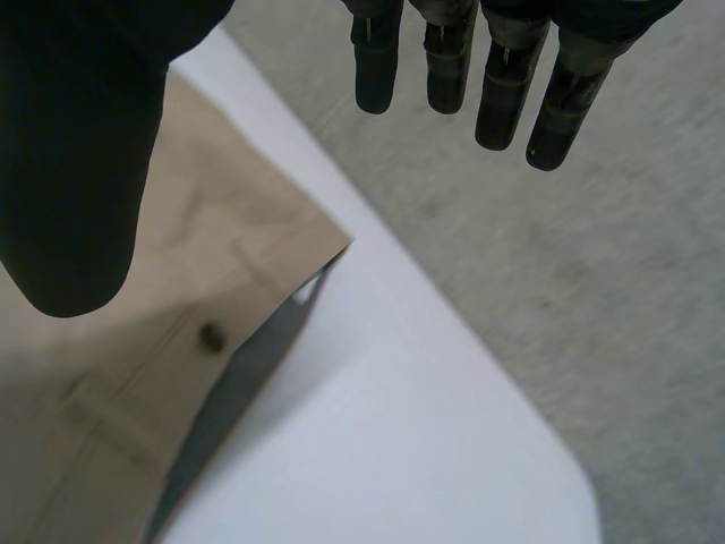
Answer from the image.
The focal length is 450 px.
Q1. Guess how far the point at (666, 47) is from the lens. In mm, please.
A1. 451 mm

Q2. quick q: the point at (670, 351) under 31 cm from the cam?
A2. No

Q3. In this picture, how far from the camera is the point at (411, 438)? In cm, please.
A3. 40.8 cm

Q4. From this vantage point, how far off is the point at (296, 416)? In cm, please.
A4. 32.0 cm

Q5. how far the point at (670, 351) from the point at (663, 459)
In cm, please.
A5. 15.0 cm

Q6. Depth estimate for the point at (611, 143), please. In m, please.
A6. 0.497 m

